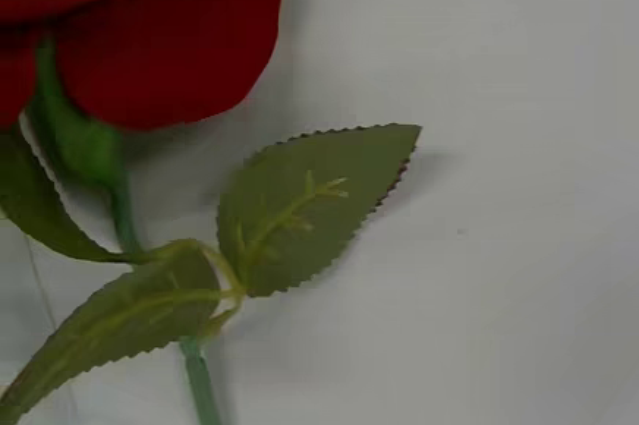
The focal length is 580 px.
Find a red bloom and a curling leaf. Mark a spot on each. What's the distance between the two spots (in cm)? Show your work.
Red bloom: at (191, 25), depth ≈ 10.8 cm
Curling leaf: at (282, 217), depth ≈ 13.3 cm
Offset in the image plane ≈ 3.8 cm
Depth offset = 13.3 - 10.8 = 2.5 cm
Total distance = √(offset in the image plane² + depth offset²) = √(3.8² + 2.5²) = 4.5 cm
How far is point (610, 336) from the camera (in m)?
0.149
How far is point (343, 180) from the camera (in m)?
0.129
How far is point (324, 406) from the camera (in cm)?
16.1
